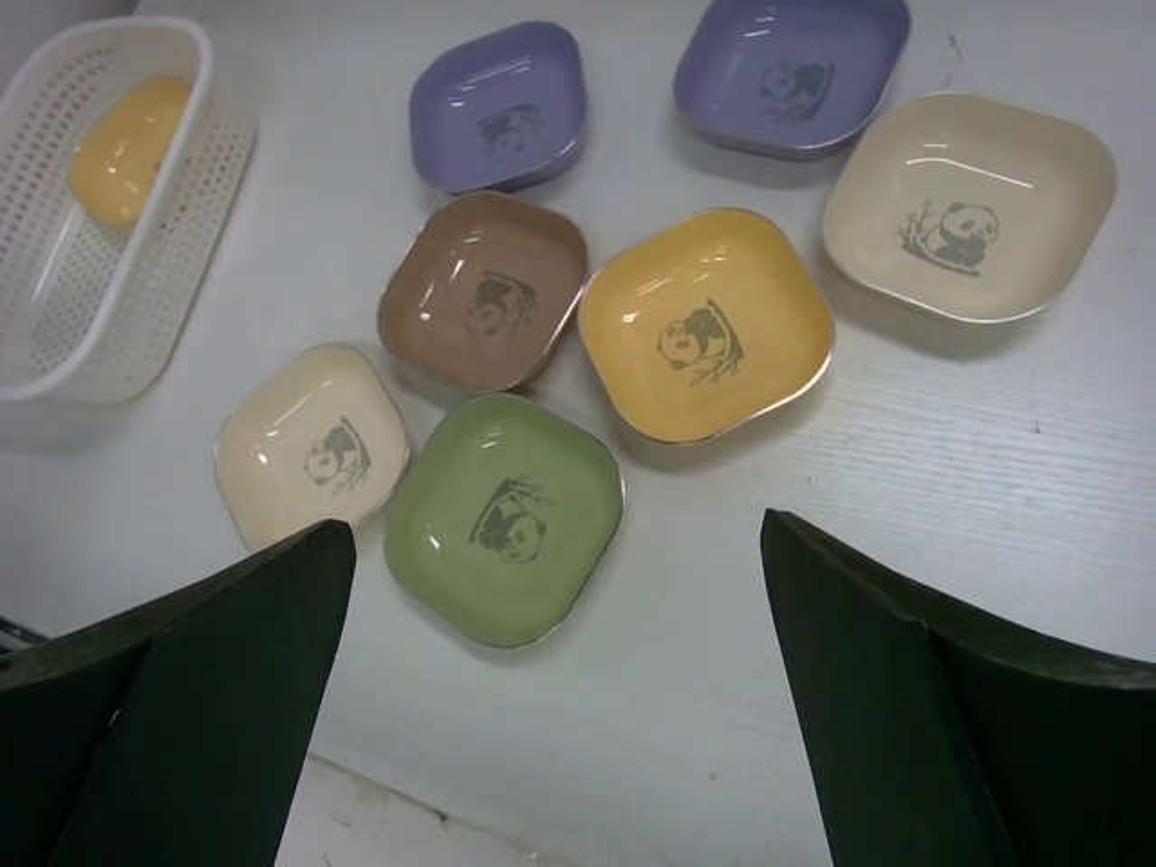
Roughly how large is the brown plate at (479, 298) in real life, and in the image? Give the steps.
True size ≈ 14.1 cm
Opposite edges: (437, 379), (529, 204)
Apparent size = √((529 − 437)² + (379 − 204)²) = 198 px
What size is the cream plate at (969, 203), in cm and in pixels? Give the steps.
True size ≈ 14.2 cm
Opposite edges: (848, 166), (1088, 246)
Apparent size = √((1088 − 848)² + (246 − 166)²) = 253 px
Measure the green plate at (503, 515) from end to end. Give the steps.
True size ≈ 14.3 cm
Opposite edges: (441, 615), (563, 421)
Apparent size = √((563 − 441)² + (615 − 421)²) = 229 px
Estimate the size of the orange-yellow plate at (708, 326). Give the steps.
True size ≈ 14.1 cm
Opposite edges: (602, 378), (807, 275)
Apparent size = √((807 − 602)² + (378 − 275)²) = 229 px
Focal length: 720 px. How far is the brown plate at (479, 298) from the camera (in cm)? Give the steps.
Depth = focal length × true size ÷ apparent size = 720 × 14.1 ÷ 198 = 51.3 cm
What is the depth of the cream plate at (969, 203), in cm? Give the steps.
Depth = focal length × true size ÷ apparent size = 720 × 14.2 ÷ 253 = 40.4 cm
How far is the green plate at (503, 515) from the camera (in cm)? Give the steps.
Depth = focal length × true size ÷ apparent size = 720 × 14.3 ÷ 229 = 45.0 cm
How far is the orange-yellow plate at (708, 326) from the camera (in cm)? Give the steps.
Depth = focal length × true size ÷ apparent size = 720 × 14.1 ÷ 229 = 44.3 cm
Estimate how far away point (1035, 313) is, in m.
0.395
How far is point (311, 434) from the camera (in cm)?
54.0
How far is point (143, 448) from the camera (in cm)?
58.6
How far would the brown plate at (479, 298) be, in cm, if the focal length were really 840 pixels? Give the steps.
Depth = focal length × true size ÷ apparent size = 840 × 14.1 ÷ 198 = 59.8 cm
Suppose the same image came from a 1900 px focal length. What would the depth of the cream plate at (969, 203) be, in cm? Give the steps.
Depth = focal length × true size ÷ apparent size = 1900 × 14.2 ÷ 253 = 106.6 cm
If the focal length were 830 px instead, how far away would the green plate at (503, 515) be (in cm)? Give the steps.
Depth = focal length × true size ÷ apparent size = 830 × 14.3 ÷ 229 = 51.8 cm
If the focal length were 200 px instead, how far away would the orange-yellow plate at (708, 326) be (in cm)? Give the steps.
Depth = focal length × true size ÷ apparent size = 200 × 14.1 ÷ 229 = 12.3 cm
